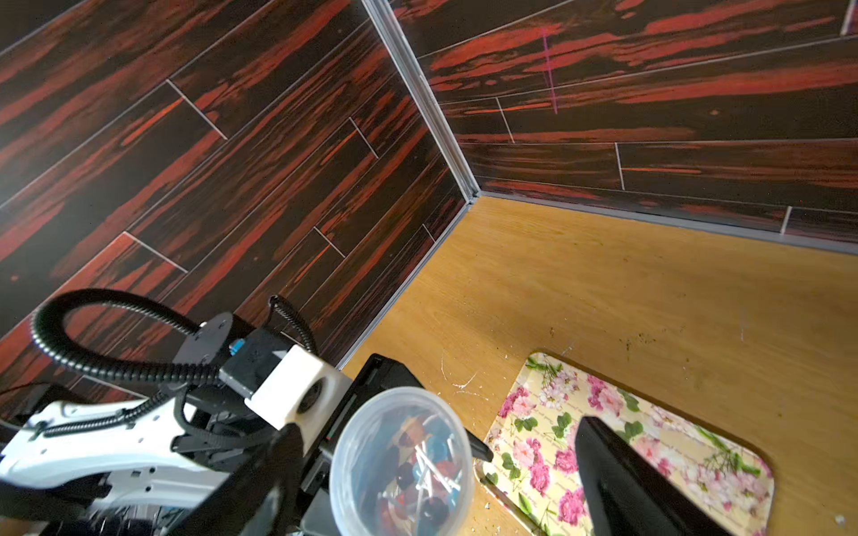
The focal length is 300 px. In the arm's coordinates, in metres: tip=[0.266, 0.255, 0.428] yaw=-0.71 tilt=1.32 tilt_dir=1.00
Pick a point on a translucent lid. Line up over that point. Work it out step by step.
Translucent lid: pixel (412, 486)
Going straight down, the gripper lands at: (471, 461)
Gap right in the picture ≈ -0.025 m
Gap up in the picture ≈ -0.005 m
Picture right, in the arm's axes = (cos(yaw), sin(yaw)) = (cos(-0.71), sin(-0.71)) = (0.758, -0.652)
Picture up, in the arm's axes = (-sin(yaw), cos(yaw)) = (0.652, 0.758)
Move = gap right × picture right + gap up × picture up = -0.025 × (0.758, -0.652) + (-0.005) × (0.652, 0.758) = (-0.022, 0.013) m
Goal = tip + move = (0.266, 0.255) + (-0.022, 0.013) = (0.244, 0.268) m
Distance to move = √((-0.022)² + 0.013²) = 0.026 m
Lined up before moving (within 0.02 m)? 0.026 ≥ 0.02, so no
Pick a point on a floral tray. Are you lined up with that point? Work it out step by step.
Floral tray: pixel (716, 471)
Going straight down, the gripper lands at: (471, 461)
Gap right in the picture ≈ 0.138 m
Gap up in the picture ≈ 0.065 m (as if seen from straight overhead; perspective puts the point's pixel below the landing spot)
Picture right, in the arm's axes = (cos(yaw), sin(yaw)) = (cos(-0.71), sin(-0.71)) = (0.758, -0.652)
Picture up, in the arm's axes = (-sin(yaw), cos(yaw)) = (0.652, 0.758)
Move = gap right × picture right + gap up × picture up = 0.138 × (0.758, -0.652) + 0.065 × (0.652, 0.758) = (0.147, -0.041) m
Goal = tip + move = (0.266, 0.255) + (0.147, -0.041) = (0.413, 0.214) m
Distance to move = √(0.147² + (-0.041)²) = 0.153 m
Lined up (within 0.02 m)? 0.153 ≥ 0.02, so no
